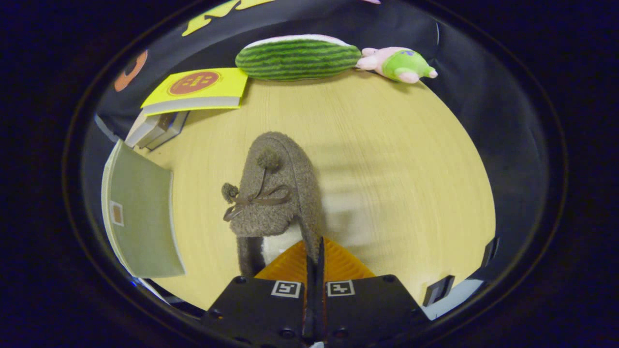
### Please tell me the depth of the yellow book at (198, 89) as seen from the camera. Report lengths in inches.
8.7

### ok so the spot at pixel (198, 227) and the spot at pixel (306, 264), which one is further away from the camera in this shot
spot at pixel (198, 227)

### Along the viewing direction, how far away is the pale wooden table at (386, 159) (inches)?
8.8

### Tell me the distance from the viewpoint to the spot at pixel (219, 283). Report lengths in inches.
7.3

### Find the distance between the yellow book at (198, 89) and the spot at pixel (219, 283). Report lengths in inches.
18.2

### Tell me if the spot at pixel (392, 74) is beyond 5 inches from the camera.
yes

